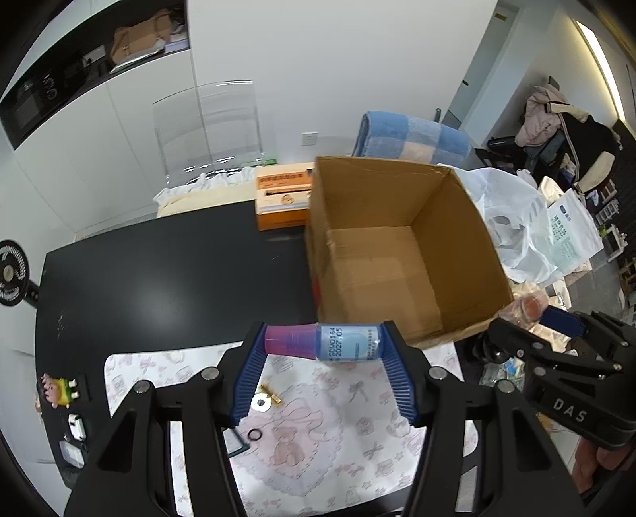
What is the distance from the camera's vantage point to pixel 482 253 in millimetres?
355

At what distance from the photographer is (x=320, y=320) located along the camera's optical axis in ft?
1.372

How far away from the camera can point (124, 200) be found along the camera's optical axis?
3.675ft

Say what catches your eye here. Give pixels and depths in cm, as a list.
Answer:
- purple cap (291, 341): 10.7 cm
- patterned mat (318, 429): 37.0 cm

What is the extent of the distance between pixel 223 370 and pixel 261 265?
432 millimetres

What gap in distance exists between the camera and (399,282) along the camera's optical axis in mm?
505

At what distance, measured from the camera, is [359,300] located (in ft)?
1.562

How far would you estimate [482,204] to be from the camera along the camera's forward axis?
577 millimetres

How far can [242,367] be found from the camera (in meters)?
0.077

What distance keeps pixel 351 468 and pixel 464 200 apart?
1.782ft

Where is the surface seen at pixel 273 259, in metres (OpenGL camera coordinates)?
(-0.106, 0.006, -0.504)

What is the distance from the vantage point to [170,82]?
0.674 m

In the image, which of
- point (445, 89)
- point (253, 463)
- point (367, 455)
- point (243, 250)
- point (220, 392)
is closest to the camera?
point (220, 392)

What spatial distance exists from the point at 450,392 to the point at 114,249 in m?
0.709

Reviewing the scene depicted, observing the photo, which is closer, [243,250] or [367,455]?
[367,455]

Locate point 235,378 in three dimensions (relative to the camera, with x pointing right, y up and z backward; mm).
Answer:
(-29, -39, -71)

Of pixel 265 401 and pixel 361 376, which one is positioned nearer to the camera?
pixel 265 401

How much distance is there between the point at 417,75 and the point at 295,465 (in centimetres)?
161.3
